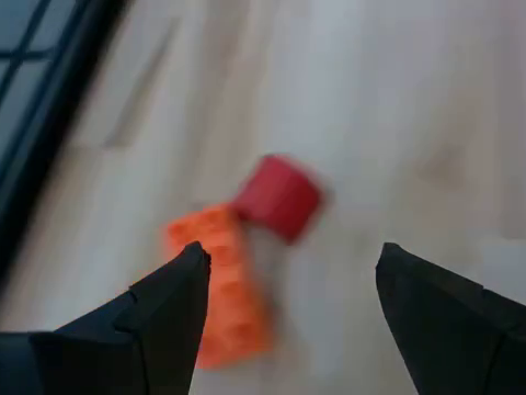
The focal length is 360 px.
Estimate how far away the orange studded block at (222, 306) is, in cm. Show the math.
Real size ≈ 6.0 cm
Edge pixels: (195, 213), (238, 359)
Apparent size = √((238 − 195)² + (359 − 213)²) = 152 px
Depth = focal length × real size ÷ apparent size = 360 × 6.0 ÷ 152 = 14.2 cm
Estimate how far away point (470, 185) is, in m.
0.15
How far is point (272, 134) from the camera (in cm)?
18.3
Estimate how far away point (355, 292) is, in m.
0.15
